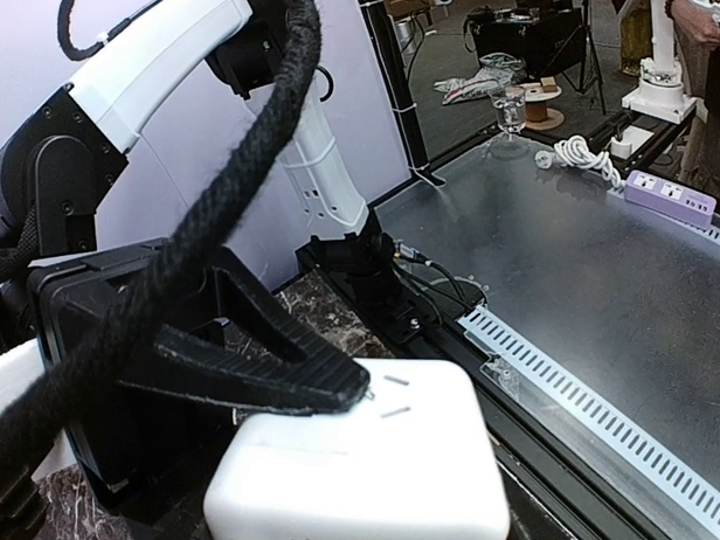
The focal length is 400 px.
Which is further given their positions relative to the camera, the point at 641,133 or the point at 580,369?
the point at 641,133

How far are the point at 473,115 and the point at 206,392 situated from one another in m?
2.843

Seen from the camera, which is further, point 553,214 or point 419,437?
point 553,214

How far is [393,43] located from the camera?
2.036 ft

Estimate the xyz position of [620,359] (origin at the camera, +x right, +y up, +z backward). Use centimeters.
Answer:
(29.6, -10.0, -38.3)

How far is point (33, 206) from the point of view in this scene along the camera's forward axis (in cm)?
12.9

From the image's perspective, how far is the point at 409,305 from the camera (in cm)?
53.8

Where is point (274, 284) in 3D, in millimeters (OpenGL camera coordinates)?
(-160, -27, -737)

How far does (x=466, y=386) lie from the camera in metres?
0.092

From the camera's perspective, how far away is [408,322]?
0.519 m

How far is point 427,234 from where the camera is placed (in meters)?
0.649

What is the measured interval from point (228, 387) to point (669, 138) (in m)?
0.930

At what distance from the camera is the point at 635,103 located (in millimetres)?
701

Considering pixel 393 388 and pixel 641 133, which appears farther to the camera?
pixel 641 133

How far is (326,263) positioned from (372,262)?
57mm

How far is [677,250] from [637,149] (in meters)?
0.273

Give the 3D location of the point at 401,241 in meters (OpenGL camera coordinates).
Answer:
(0.064, 0.044, -0.620)

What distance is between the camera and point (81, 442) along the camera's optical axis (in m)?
0.099

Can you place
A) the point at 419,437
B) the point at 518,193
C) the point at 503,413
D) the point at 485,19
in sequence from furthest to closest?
1. the point at 485,19
2. the point at 518,193
3. the point at 503,413
4. the point at 419,437

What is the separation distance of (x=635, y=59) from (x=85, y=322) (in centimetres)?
390.0

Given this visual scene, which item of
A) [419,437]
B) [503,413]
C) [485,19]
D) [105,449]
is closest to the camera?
[419,437]

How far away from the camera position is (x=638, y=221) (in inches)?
20.38

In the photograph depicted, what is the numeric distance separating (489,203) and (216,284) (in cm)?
61.2
